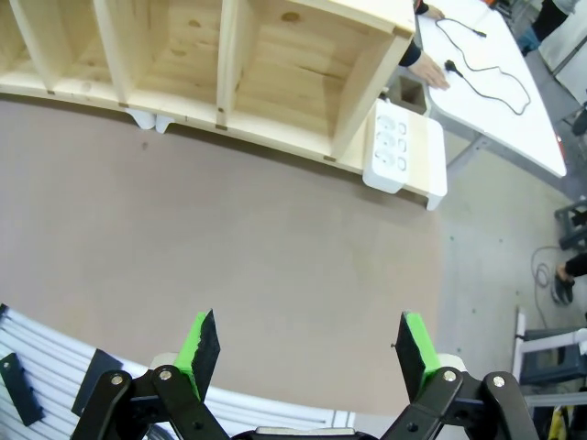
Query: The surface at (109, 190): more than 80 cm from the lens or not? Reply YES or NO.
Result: NO
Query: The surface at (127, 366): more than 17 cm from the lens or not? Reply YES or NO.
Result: YES
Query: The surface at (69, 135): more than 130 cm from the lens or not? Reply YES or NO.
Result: NO
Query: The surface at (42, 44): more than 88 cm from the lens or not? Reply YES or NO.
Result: NO
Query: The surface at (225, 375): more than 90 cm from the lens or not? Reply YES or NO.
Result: NO
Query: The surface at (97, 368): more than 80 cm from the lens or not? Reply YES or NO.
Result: NO
